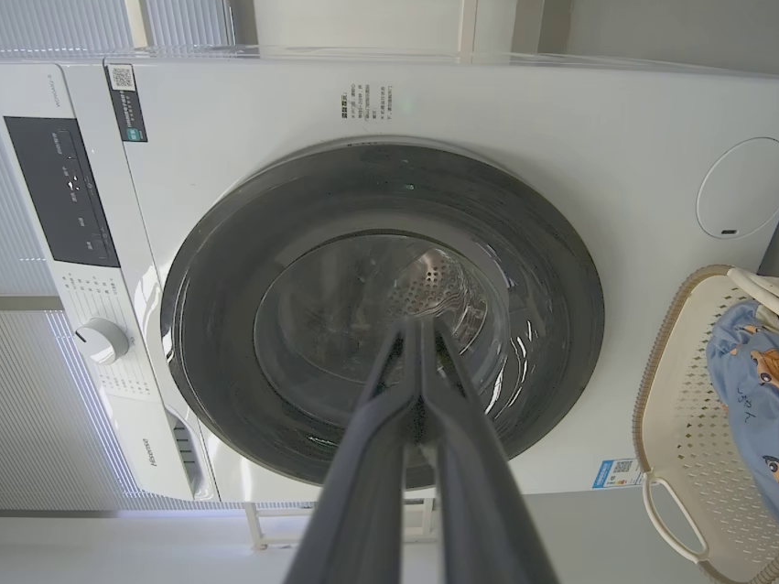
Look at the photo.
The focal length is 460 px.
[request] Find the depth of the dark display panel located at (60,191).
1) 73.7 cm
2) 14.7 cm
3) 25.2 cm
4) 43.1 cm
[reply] 4)
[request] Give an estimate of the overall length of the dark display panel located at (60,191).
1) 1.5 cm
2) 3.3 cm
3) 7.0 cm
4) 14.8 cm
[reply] 4)
